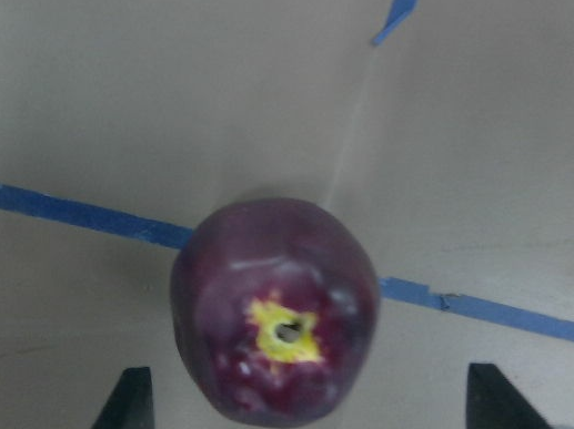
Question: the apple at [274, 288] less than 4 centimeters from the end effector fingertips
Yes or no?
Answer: Yes

